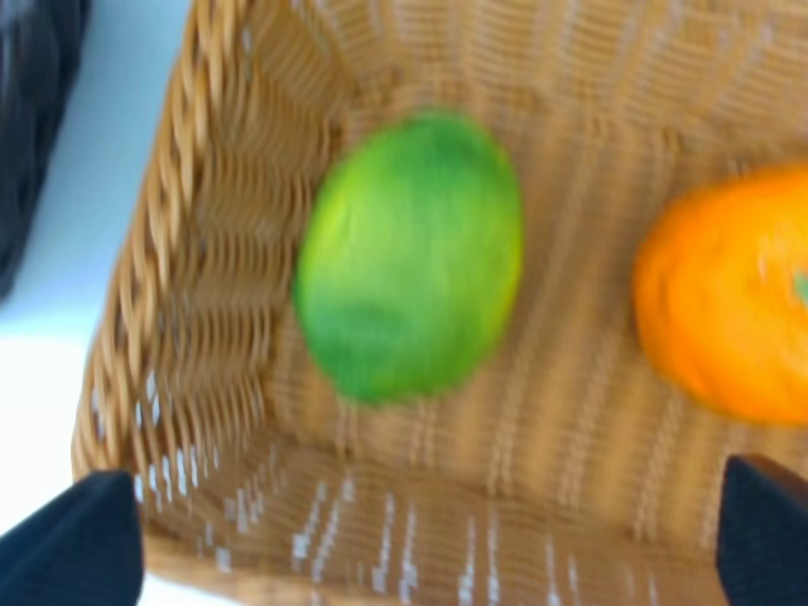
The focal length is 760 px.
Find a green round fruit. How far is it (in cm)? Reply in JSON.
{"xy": [410, 253], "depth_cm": 19.2}
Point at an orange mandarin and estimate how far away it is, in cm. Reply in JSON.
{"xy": [732, 297], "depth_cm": 19.1}
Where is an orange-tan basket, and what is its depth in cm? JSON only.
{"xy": [203, 317], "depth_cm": 20.8}
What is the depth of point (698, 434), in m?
0.248
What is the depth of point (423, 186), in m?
0.193
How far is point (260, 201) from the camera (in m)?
0.218
